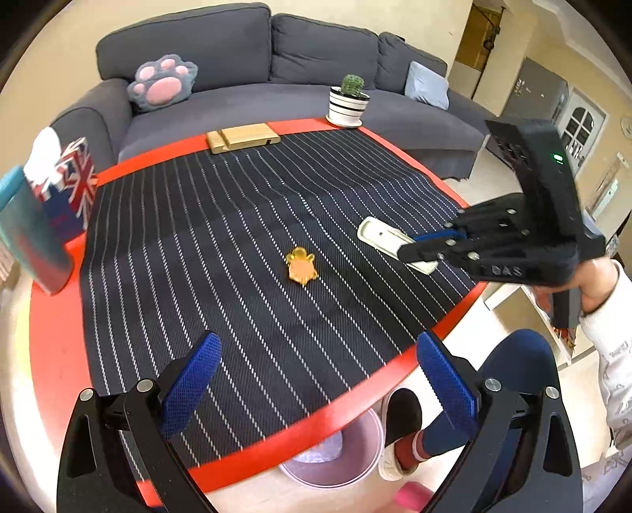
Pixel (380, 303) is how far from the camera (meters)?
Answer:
0.238 meters
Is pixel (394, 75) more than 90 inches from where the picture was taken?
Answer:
no
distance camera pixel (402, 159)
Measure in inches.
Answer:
18.1 inches
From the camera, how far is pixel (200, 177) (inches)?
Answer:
12.5 inches
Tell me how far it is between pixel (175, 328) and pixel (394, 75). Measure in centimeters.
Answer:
163.8 centimeters
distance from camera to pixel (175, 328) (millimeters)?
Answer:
186 millimeters
